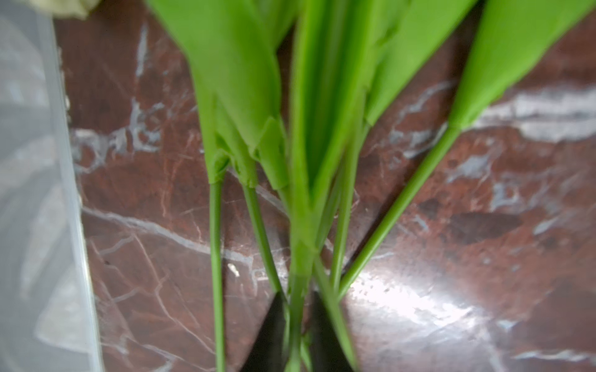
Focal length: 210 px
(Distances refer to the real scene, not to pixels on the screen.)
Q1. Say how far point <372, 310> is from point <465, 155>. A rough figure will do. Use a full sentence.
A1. The real-world distance between point <372, 310> and point <465, 155> is approximately 8 centimetres.

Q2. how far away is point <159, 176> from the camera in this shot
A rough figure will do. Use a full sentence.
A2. The picture puts point <159, 176> at a depth of 11 centimetres.

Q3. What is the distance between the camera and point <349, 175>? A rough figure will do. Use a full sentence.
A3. The camera is separated from point <349, 175> by 9 centimetres.

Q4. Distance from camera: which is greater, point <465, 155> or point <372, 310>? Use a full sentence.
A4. When point <465, 155> and point <372, 310> are compared by camera distance, the farther is point <372, 310>.

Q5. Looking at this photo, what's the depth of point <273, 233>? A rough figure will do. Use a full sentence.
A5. The camera's distance to point <273, 233> comes out to 11 centimetres.

